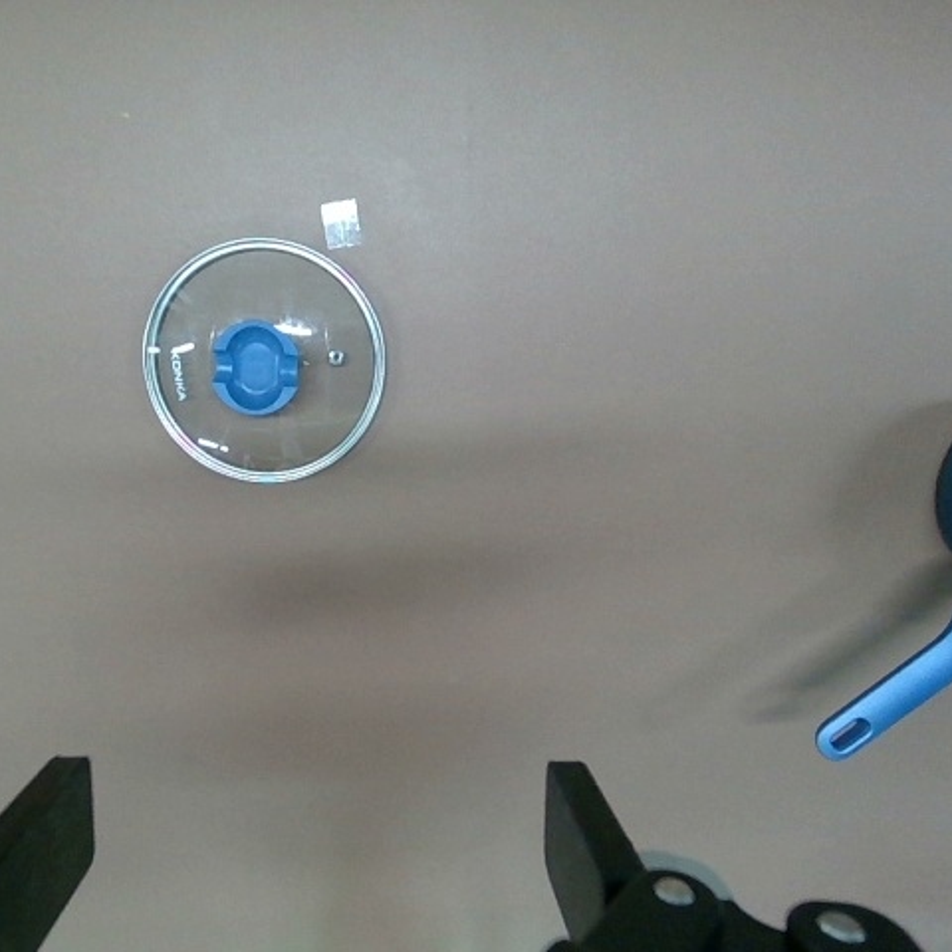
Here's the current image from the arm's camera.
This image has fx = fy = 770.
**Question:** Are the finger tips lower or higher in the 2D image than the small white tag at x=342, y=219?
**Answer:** lower

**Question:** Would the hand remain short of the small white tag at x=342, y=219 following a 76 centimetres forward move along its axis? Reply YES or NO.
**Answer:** NO

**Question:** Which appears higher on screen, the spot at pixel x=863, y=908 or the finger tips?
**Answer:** the finger tips

